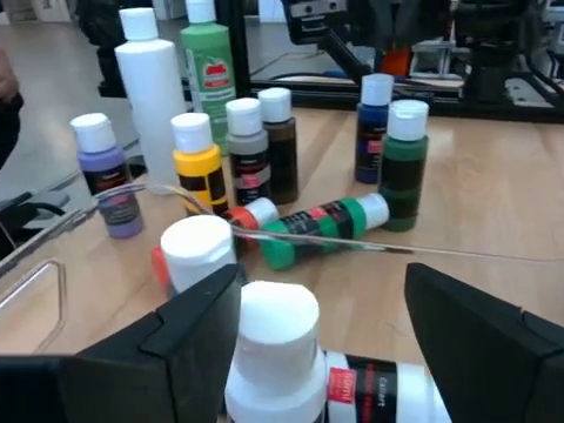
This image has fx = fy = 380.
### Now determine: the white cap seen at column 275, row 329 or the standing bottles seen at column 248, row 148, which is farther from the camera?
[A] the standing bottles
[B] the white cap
[A] the standing bottles

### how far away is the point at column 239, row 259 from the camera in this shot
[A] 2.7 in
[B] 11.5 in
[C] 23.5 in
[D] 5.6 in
[B] 11.5 in

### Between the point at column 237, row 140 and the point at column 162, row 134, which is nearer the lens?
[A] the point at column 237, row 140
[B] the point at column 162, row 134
[A] the point at column 237, row 140

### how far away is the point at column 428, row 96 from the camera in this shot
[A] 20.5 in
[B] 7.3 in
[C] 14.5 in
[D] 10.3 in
[A] 20.5 in

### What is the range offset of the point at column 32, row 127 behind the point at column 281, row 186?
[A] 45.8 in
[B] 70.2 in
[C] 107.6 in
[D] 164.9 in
[C] 107.6 in

